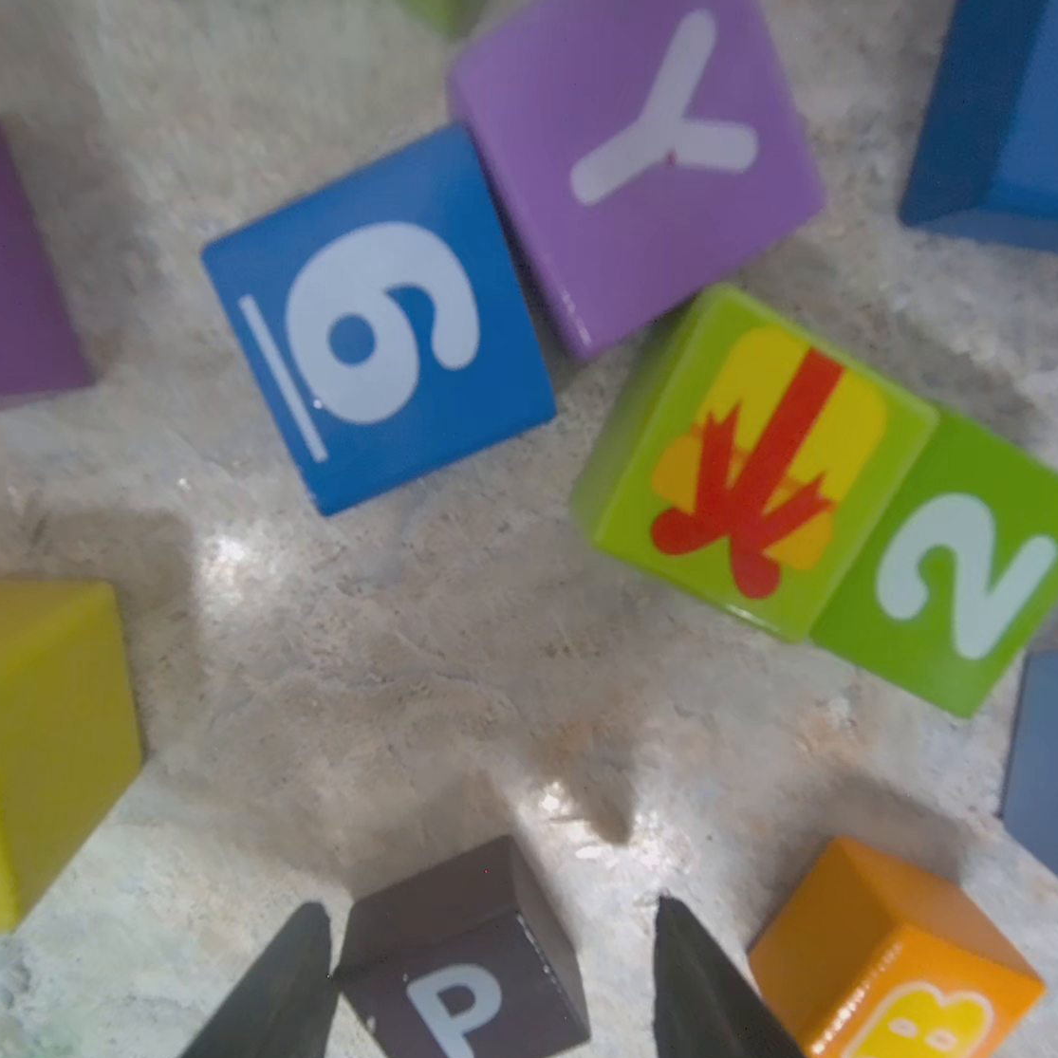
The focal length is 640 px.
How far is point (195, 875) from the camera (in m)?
0.10
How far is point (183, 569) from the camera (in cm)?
8.7
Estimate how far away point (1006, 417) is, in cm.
8.5
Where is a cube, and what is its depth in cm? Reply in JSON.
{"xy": [621, 98], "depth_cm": 6.1}
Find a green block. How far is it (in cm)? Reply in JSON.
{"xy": [760, 446], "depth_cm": 6.6}
